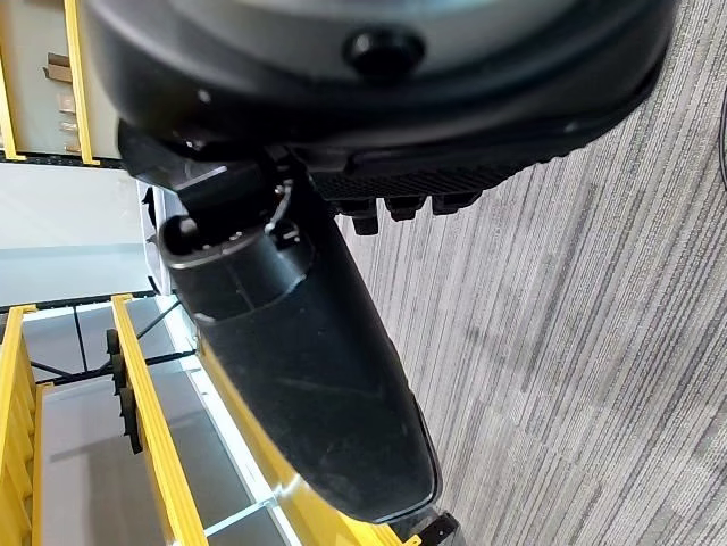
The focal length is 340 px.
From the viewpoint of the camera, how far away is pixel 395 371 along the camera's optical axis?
0.351ft

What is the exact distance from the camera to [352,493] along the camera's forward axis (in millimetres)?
100

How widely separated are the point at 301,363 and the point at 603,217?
0.653 metres

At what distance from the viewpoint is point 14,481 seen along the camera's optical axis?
0.984m

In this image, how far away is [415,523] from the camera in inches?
37.20

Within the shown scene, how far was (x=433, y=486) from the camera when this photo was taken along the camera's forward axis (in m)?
0.113

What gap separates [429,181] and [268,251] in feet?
0.129

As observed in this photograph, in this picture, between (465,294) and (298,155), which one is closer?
(298,155)

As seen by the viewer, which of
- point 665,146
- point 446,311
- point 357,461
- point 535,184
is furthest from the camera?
point 446,311

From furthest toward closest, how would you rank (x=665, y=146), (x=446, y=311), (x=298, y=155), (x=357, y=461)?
1. (x=446, y=311)
2. (x=665, y=146)
3. (x=357, y=461)
4. (x=298, y=155)

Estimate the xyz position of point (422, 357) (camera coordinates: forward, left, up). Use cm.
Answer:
(93.7, -15.8, -20.3)

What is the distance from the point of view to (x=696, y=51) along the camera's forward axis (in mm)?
462

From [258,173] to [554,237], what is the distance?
684mm

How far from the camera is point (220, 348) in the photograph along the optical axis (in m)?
0.087

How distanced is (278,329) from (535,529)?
36.33 inches

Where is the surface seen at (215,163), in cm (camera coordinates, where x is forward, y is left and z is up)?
(6.8, 3.0, 2.4)

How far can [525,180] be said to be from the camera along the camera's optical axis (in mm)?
666

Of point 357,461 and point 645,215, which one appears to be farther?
point 645,215

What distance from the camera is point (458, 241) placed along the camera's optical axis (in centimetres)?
80.3

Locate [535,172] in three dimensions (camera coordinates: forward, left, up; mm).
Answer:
(651, -324, 210)

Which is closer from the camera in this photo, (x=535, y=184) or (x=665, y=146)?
(x=665, y=146)

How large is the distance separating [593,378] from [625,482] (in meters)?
0.186

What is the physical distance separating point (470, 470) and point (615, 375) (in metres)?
0.438
